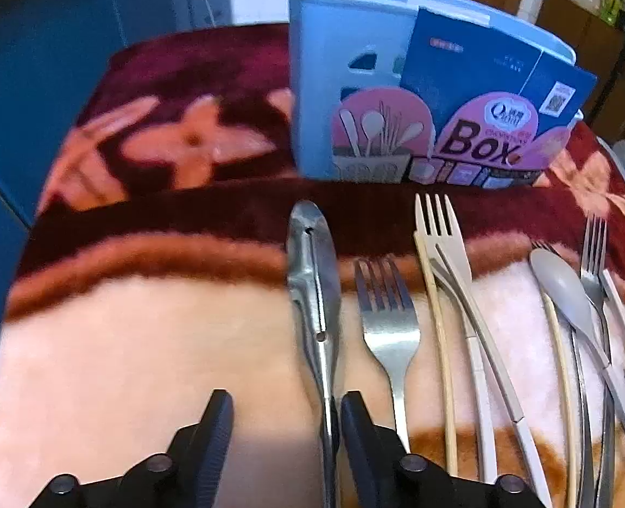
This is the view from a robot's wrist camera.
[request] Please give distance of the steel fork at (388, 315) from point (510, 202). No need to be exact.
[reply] 130 mm
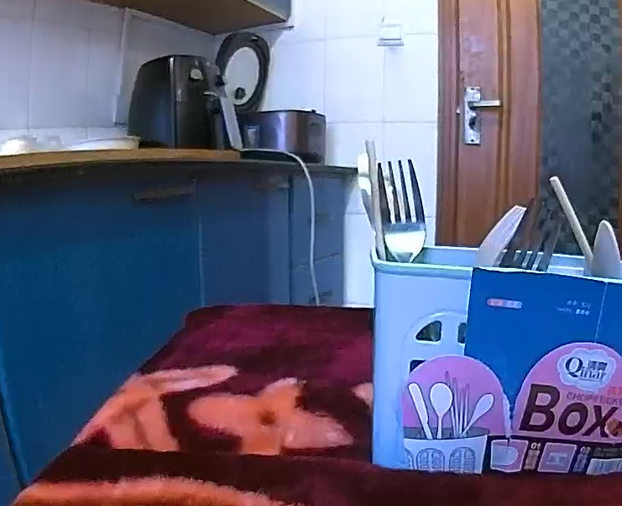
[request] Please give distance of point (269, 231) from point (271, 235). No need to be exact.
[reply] 15 mm
